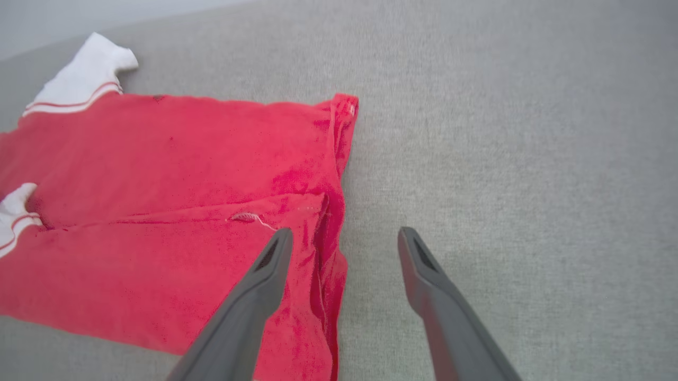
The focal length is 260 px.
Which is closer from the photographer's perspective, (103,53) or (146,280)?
(146,280)

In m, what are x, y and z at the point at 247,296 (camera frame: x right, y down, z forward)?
(-0.026, 0.030, 0.074)

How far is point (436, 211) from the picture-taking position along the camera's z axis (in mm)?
190

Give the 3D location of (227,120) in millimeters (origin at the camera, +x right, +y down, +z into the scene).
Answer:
(-100, -62, 237)

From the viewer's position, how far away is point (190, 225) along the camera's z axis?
0.662 ft

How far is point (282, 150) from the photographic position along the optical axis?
0.218 metres

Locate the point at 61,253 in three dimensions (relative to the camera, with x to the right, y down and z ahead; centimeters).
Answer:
(-23.9, 5.5, 21.7)

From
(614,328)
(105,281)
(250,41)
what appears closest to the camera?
(614,328)

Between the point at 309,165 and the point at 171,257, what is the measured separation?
12.5cm

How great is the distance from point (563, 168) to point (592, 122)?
0.166ft

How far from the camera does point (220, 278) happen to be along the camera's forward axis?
0.185 m

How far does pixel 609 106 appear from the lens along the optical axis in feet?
0.661

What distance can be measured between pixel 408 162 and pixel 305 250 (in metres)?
0.103

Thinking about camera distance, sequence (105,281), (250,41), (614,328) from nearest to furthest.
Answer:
(614,328) → (105,281) → (250,41)

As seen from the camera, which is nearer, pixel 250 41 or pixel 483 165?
pixel 483 165

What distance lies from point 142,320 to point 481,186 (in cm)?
27.3

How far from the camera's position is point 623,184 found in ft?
0.589

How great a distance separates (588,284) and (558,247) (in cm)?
2.8

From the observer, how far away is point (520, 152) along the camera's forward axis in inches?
7.74

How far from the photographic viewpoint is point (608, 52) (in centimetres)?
22.3

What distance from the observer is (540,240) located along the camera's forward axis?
176 mm

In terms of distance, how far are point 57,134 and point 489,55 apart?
0.455m
